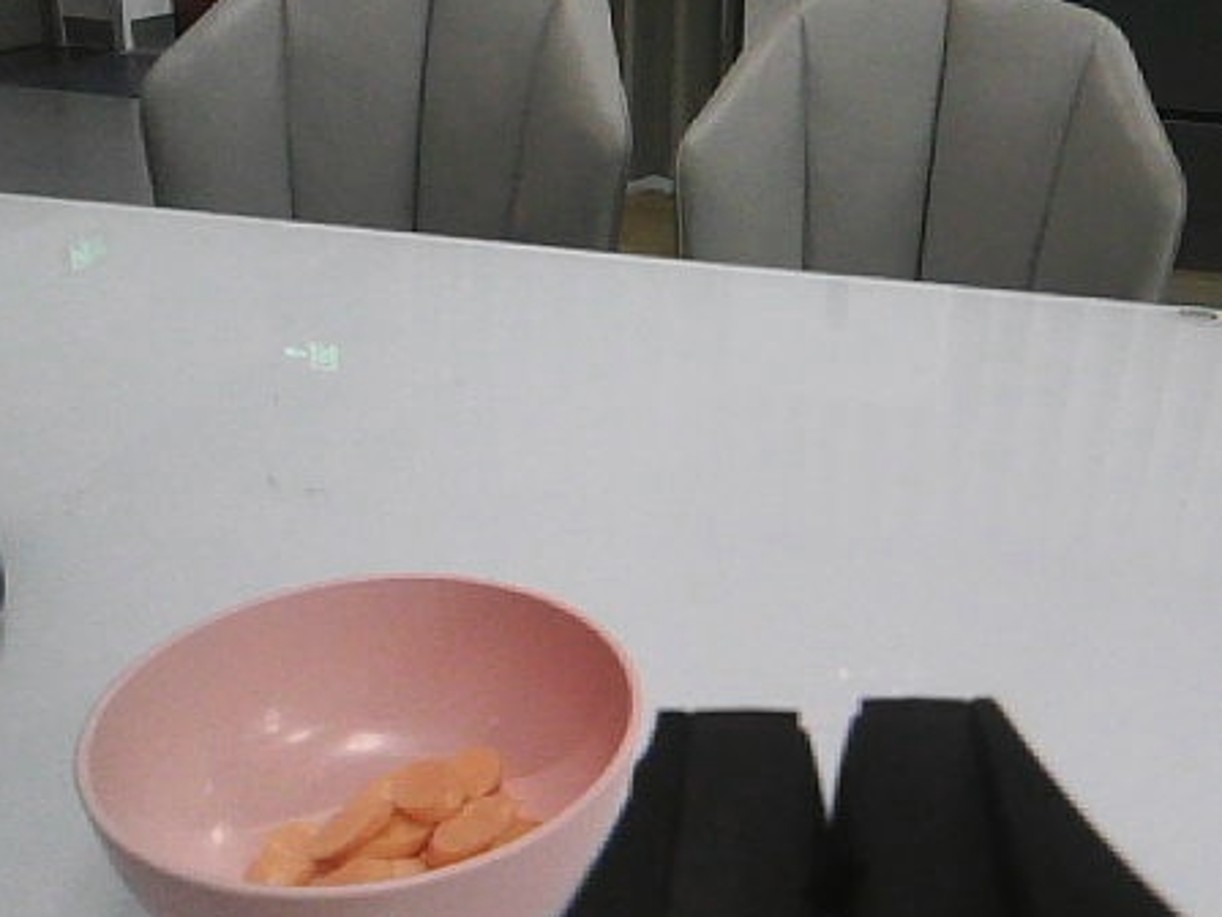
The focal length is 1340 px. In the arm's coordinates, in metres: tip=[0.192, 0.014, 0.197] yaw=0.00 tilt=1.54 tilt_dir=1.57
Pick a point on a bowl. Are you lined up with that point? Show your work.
Bowl: at (317, 689)
Spot straight below the gripper: (831, 809)
Offset right in the image ≈ -0.137 m
Offset up in the image ≈ 0.230 m
Image right, in the arm's axes = (cos(yaw), sin(yaw)) = (cos(0.00), sin(0.00)) = (1.000, 0.000)
Image up, in the arm's axes = (-sin(yaw), cos(yaw)) = (0.000, 1.000)
Move = offset right × image right + offset up × image up = -0.137 × (1.000, 0.000) + 0.230 × (0.000, 1.000) = (-0.137, 0.230) m
Target = tip + move = (0.192, 0.014) + (-0.137, 0.230) = (0.055, 0.244) m
Length of the move = √((-0.137)² + 0.230²) = 0.268 m
Lined up (within 0.02 m)? 0.268 ≥ 0.02, so no
